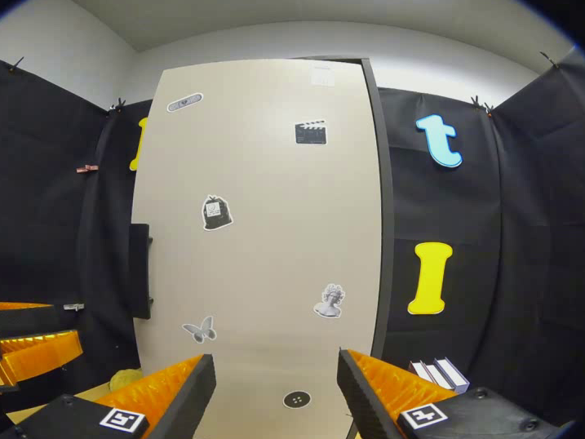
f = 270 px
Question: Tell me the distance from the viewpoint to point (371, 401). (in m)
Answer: About 0.080 m from the camera.

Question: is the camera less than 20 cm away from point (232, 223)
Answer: No

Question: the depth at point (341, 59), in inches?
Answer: 17.1 in, roughly.

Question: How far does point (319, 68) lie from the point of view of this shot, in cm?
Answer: That's 42.6 cm.

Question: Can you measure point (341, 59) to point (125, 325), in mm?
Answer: Close to 1215 mm.

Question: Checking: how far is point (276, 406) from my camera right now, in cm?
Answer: Its depth is about 33.2 cm.

